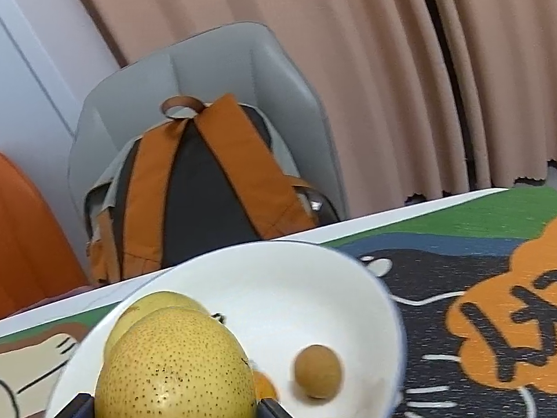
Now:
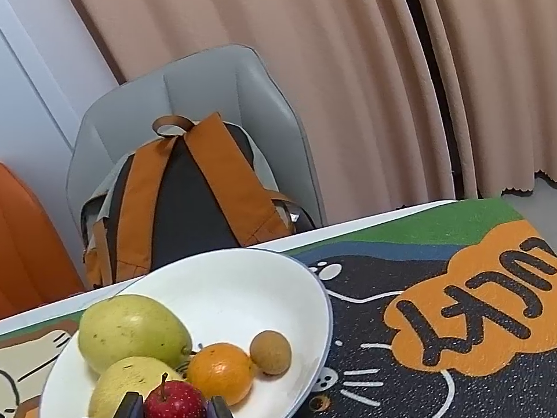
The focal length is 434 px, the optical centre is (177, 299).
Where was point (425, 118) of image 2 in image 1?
[437, 104]
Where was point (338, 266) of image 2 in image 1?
[386, 262]
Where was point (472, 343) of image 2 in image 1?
[547, 354]
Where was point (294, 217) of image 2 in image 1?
[316, 206]
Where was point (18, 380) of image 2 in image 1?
[17, 391]
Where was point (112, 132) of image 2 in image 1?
[117, 116]
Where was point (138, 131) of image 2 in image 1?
[145, 114]
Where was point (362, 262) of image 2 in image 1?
[412, 257]
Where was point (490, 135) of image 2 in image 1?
[503, 122]
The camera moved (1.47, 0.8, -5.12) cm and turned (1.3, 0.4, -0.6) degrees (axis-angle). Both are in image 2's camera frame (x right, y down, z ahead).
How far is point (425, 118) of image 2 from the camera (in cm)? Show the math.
In image 1: (437, 104)
Lens distortion: too large to triangulate
Depth by eye: about 115.9 cm
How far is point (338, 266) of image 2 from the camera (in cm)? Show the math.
In image 1: (386, 262)
Lens distortion: too large to triangulate
Depth by eye: about 32.3 cm
